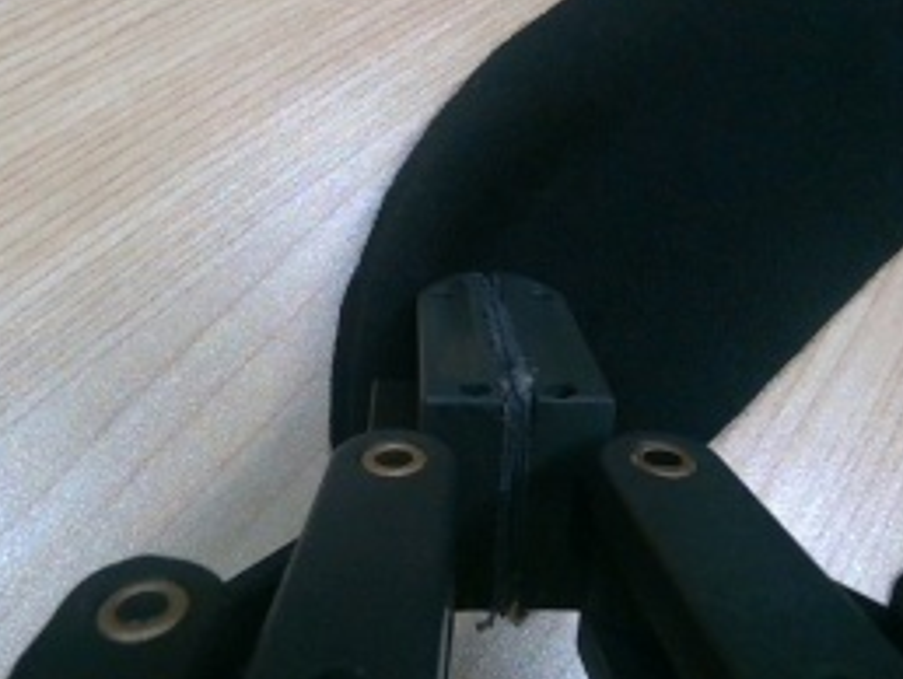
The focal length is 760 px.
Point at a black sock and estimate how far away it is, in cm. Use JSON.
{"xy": [708, 141], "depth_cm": 13.2}
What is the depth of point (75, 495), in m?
0.099
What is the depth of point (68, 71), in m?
0.131
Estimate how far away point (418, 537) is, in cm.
6.1
